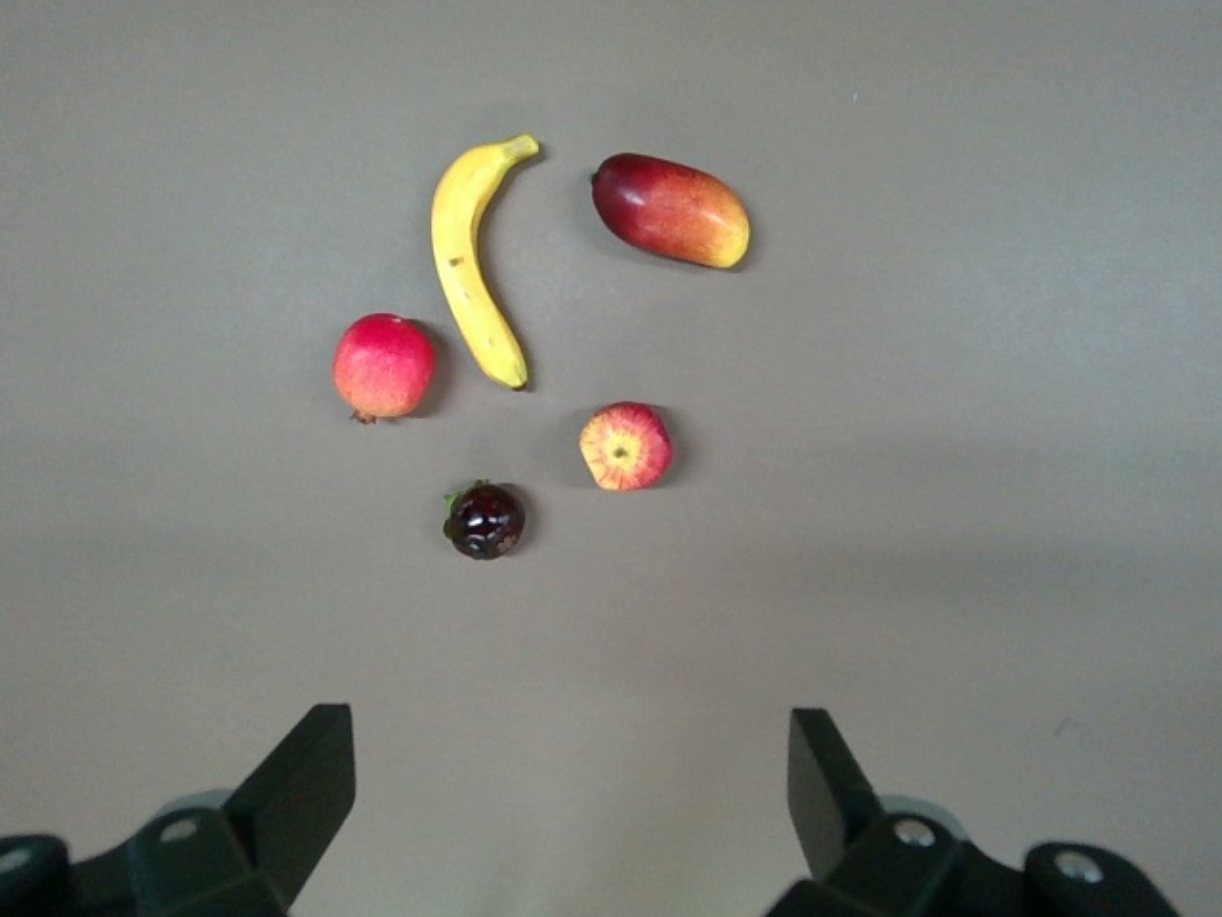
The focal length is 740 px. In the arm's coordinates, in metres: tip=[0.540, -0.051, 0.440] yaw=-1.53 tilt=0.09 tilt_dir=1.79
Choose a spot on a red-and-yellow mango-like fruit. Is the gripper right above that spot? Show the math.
Red-and-yellow mango-like fruit: pixel (671, 211)
Where the gripper would land: (655, 485)
Error right in the picture ~ 0.017 m
Error up in the picture ~ 0.202 m
Picture right, in the arm's axes = (cos(yaw), sin(yaw)) = (cos(-1.53), sin(-1.53)) = (0.041, -0.999)
Picture up, in the arm's axes = (-sin(yaw), cos(yaw)) = (0.999, 0.041)
Move = error right * picture right + error up * picture up = 0.017 * (0.041, -0.999) + 0.202 * (0.999, 0.041) = (0.202, -0.009) m
Goal = tip + move = (0.540, -0.051) + (0.202, -0.009) = (0.742, -0.060) m
Length of the move = sqrt(0.202**2 + (-0.009)**2) = 0.202 m
Lined up (within 0.02 m)? 0.202 >= 0.02, so no
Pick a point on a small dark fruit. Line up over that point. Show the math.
Small dark fruit: pixel (487, 518)
Where the gripper would land: (655, 485)
Error right in the picture ~ -0.127 m
Error up in the picture ~ -0.019 m
Picture right, in the arm's axes = (cos(yaw), sin(yaw)) = (cos(-1.53), sin(-1.53)) = (0.041, -0.999)
Picture up, in the arm's axes = (-sin(yaw), cos(yaw)) = (0.999, 0.041)
Move = error right * picture right + error up * picture up = -0.127 * (0.041, -0.999) + (-0.019) * (0.999, 0.041) = (-0.024, 0.126) m
Goal = tip + move = (0.540, -0.051) + (-0.024, 0.126) = (0.516, 0.075) m
Length of the move = sqrt((-0.024)**2 + 0.126**2) = 0.128 m
Already lined up (within 0.02 m)? 0.128 >= 0.02, so no
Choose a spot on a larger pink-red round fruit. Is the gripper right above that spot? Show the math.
Larger pink-red round fruit: pixel (382, 365)
Where the gripper would land: (655, 485)
Error right in the picture ~ -0.196 m
Error up in the picture ~ 0.099 m
Picture right, in the arm's axes = (cos(yaw), sin(yaw)) = (cos(-1.53), sin(-1.53)) = (0.041, -0.999)
Picture up, in the arm's axes = (-sin(yaw), cos(yaw)) = (0.999, 0.041)
Move = error right * picture right + error up * picture up = -0.196 * (0.041, -0.999) + 0.099 * (0.999, 0.041) = (0.091, 0.200) m
Goal = tip + move = (0.540, -0.051) + (0.091, 0.200) = (0.631, 0.149) m
Length of the move = sqrt(0.091**2 + 0.200**2) = 0.220 m
Lined up (within 0.02 m)? 0.220 >= 0.02, so no
